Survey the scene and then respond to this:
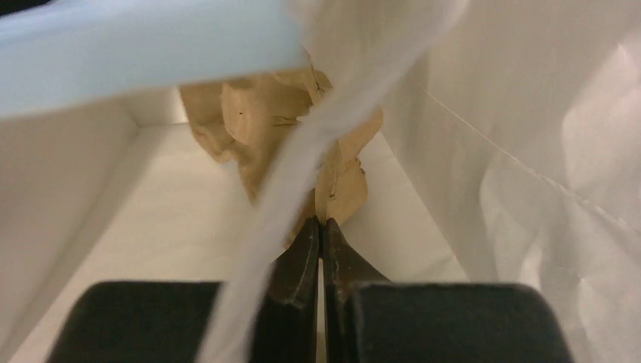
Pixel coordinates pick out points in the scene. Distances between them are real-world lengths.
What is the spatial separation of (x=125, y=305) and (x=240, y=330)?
0.01 m

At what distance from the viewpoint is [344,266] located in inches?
3.54

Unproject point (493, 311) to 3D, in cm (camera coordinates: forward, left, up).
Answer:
(3.2, -1.7, -1.2)

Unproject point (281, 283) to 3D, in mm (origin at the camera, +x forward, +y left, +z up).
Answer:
(78, 10, -23)

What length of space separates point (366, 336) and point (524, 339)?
1.5cm

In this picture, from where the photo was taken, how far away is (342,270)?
3.43 inches

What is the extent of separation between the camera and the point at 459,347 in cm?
3.0

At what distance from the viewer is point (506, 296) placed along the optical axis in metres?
0.03

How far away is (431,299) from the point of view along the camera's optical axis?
1.30 inches

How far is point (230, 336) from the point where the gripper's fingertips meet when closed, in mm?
118

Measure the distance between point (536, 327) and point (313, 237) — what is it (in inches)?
3.55

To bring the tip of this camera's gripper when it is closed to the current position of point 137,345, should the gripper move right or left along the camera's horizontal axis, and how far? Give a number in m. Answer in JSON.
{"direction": "left", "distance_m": 0.017}

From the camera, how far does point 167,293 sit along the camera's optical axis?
3.4 cm

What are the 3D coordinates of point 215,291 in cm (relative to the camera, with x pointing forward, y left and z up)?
(3.4, 1.1, -1.1)

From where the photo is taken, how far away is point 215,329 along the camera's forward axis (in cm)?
3.1

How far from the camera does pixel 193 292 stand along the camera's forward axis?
0.03 m

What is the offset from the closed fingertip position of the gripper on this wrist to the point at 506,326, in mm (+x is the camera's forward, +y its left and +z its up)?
(-118, -18, 5)

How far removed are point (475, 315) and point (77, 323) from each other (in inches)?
1.55

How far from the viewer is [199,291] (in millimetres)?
34

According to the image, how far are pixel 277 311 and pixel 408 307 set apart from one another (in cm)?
1.7

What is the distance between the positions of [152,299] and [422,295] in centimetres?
2.8
